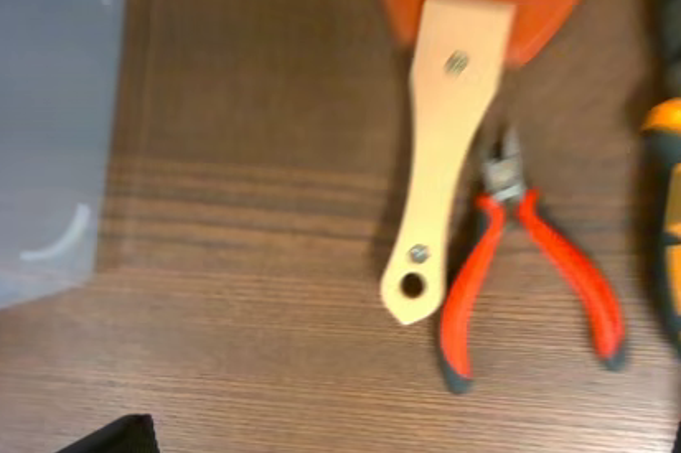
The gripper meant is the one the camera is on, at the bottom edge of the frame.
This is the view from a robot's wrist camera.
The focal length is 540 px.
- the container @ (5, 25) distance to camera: 17.2cm
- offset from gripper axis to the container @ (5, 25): 13.1cm left; 6.5cm up
